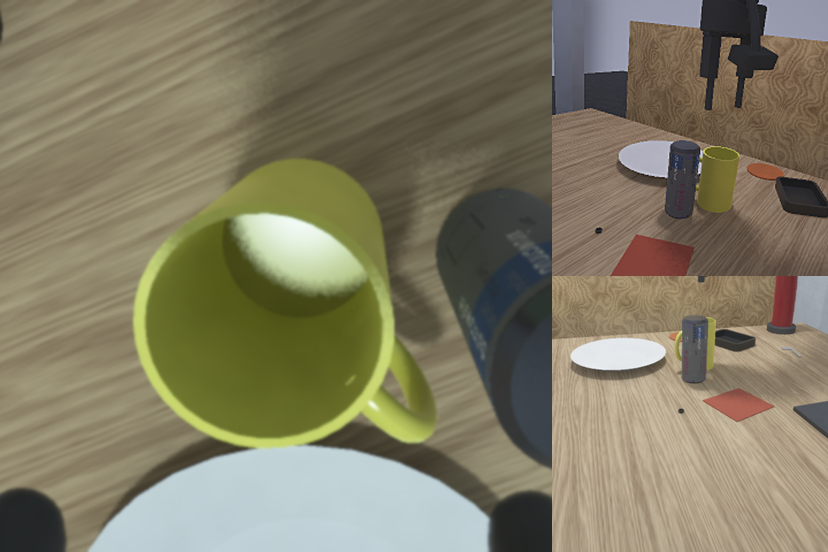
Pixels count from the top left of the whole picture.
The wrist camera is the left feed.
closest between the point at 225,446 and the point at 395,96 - the point at 395,96
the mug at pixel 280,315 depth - 29.1 centimeters
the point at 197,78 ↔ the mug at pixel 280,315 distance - 10.1 centimeters
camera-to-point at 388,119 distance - 26.8 centimeters
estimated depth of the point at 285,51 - 26.7 centimeters
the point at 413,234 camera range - 28.0 centimeters
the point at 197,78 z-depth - 27.4 centimeters
